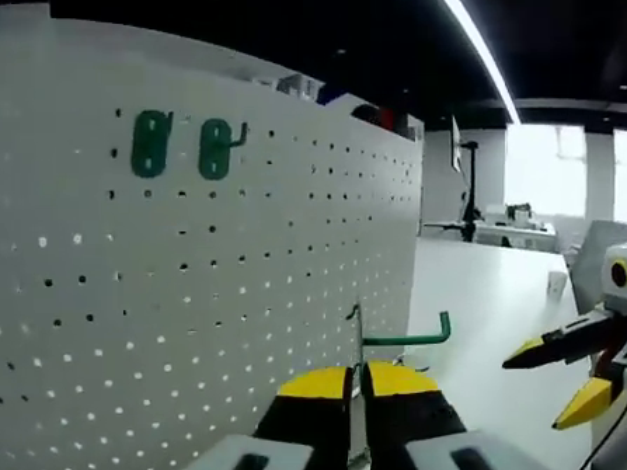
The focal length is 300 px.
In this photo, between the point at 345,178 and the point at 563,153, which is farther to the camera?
the point at 563,153

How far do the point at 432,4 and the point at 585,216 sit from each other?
168.60 inches

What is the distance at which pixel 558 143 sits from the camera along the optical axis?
3732 mm

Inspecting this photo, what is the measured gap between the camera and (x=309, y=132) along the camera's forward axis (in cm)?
27.1

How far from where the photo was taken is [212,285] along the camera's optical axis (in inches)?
8.66

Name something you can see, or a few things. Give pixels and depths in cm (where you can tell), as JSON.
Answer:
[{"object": "green hook", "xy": [401, 341]}, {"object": "white pegboard mounting plate", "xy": [166, 291], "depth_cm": 19.2}]

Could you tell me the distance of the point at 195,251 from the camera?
0.207m

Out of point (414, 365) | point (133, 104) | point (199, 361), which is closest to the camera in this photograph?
point (133, 104)

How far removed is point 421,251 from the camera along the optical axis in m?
1.509

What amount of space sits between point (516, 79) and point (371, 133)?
14.912 ft

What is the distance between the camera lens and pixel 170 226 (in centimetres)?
19.0

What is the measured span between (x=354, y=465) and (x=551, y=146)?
5.773m

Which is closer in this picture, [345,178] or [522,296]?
[345,178]

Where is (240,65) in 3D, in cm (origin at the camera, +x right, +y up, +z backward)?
(-82.3, 176.7, -270.8)

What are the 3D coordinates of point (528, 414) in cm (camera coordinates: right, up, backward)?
(29.0, -26.1, -27.8)

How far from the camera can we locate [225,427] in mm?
234

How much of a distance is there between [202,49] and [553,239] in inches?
168.31

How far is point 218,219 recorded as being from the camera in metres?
0.217
